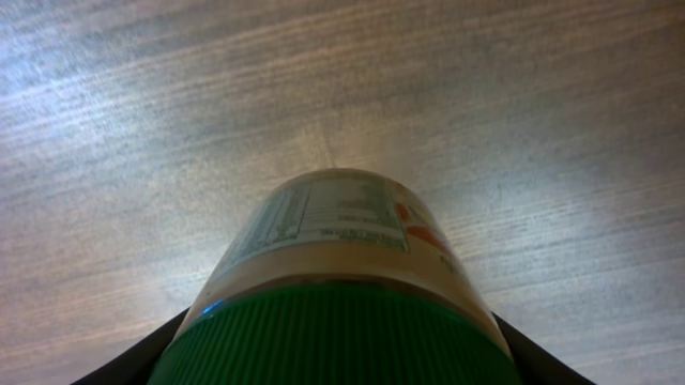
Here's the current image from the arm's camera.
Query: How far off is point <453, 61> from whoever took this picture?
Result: About 15.4 centimetres from the camera.
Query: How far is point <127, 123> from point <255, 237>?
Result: It's about 12.0 centimetres.
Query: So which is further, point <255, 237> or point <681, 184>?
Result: Point <681, 184> is more distant.
